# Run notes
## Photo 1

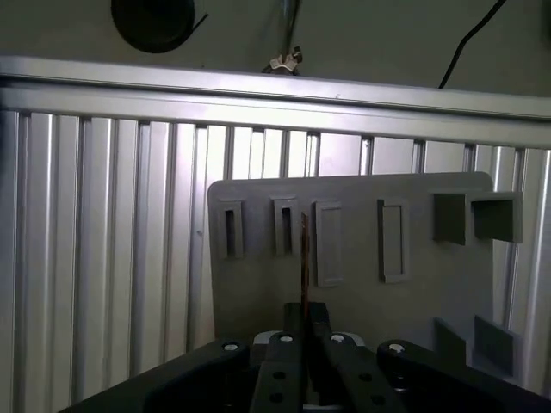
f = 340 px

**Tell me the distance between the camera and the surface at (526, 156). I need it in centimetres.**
25.6

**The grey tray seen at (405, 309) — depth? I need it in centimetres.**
24.8

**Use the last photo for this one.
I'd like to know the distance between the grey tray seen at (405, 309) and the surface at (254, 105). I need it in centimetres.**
18.5

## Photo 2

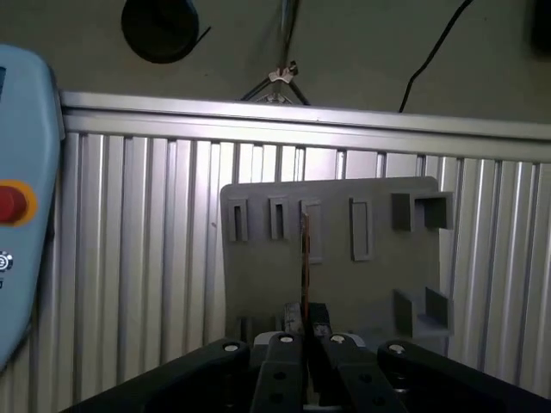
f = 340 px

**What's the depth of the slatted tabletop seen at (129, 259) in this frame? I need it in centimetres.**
31.5

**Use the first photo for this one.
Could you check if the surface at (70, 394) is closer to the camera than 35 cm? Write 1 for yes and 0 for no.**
1

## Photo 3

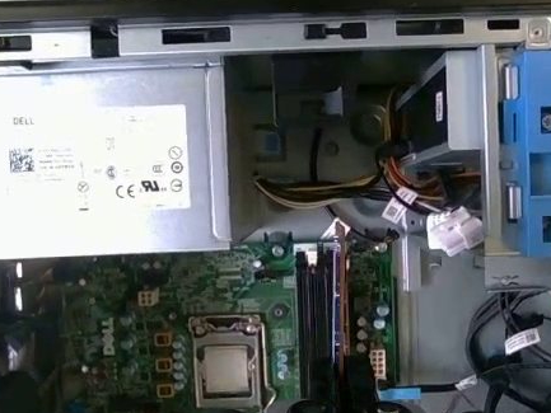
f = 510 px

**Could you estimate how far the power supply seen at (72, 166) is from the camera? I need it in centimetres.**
21.3

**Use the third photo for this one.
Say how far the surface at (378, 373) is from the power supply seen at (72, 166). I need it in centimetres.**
24.0

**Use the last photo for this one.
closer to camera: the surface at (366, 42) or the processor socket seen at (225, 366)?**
surface at (366, 42)

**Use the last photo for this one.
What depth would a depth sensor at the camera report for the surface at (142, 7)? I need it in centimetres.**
19.8

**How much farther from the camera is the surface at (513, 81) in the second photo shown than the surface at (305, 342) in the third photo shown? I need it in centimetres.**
83.3

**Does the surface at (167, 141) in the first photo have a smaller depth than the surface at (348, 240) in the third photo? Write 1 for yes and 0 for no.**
1

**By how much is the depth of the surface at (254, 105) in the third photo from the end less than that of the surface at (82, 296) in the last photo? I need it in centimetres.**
11.6

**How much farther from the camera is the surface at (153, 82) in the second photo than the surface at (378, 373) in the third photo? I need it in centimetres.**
75.8

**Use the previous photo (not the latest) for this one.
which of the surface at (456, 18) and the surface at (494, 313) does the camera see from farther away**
surface at (456, 18)

